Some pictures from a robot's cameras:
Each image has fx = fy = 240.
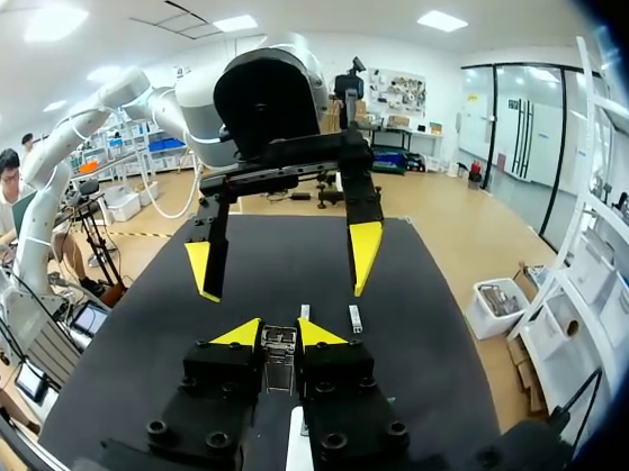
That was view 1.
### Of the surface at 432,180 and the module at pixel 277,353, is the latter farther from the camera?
no

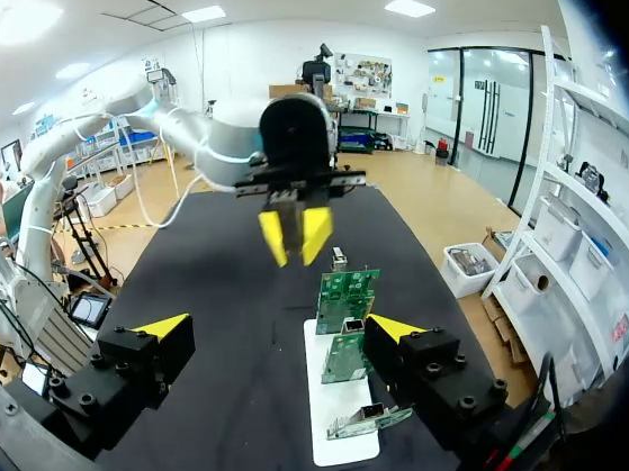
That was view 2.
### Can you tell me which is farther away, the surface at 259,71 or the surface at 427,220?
the surface at 259,71

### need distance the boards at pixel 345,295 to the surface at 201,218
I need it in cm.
roughly 49.7 centimeters

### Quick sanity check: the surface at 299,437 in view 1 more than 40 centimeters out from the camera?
no

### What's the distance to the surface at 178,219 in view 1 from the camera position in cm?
roughly 221.3 centimeters

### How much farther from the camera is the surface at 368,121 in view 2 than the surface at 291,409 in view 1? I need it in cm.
359.8 centimeters

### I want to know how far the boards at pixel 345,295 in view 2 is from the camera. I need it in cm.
roughly 26.7 centimeters

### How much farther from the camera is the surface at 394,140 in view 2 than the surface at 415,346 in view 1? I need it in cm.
361.2 centimeters

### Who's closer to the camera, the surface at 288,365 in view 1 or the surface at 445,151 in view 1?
the surface at 288,365 in view 1

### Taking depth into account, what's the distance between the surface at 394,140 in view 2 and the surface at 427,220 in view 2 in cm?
roughly 248.7 centimeters

